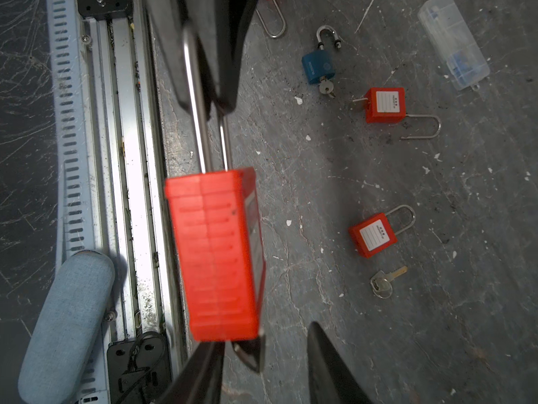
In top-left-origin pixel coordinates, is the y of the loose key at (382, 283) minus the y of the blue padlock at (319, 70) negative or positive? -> positive
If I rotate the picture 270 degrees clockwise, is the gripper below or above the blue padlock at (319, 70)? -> below
